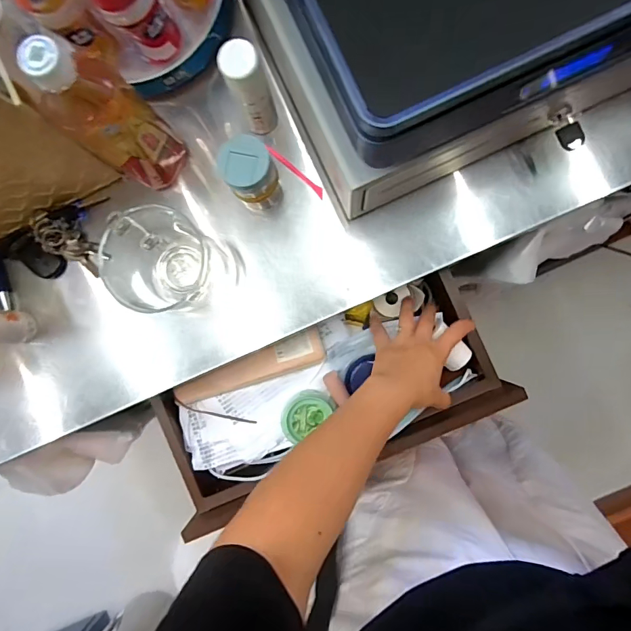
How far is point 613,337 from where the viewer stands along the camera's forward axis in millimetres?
1389

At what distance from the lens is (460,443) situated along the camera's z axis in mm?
716

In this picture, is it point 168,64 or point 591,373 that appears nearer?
point 168,64

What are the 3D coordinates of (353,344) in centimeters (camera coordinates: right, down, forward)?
(5.1, 3.8, 55.8)

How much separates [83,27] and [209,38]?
119mm

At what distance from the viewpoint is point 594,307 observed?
143.2 centimetres

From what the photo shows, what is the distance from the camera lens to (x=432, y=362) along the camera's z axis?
18.26 inches

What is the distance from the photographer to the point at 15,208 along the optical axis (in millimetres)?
435

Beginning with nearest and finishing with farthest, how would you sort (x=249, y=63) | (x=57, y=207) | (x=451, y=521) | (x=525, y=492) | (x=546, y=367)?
(x=249, y=63) < (x=451, y=521) < (x=57, y=207) < (x=525, y=492) < (x=546, y=367)

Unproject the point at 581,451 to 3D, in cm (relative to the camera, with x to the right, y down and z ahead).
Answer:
(94.7, 48.4, 149.5)

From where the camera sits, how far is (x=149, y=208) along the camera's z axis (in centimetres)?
43.7

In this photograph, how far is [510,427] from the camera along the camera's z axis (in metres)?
0.78

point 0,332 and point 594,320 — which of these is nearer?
point 0,332

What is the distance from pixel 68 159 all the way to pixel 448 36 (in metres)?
0.72

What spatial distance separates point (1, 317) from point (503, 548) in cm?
52.1

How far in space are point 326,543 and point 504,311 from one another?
1.57 meters

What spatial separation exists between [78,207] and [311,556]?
436 mm

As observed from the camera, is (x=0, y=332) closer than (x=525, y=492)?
Yes

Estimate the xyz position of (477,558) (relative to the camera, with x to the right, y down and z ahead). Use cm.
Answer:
(13.5, 20.2, 34.9)

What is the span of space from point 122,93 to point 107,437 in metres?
0.52

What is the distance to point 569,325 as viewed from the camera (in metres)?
1.51

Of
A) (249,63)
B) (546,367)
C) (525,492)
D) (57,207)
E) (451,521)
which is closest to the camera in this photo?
(249,63)

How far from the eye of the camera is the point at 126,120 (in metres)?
0.35
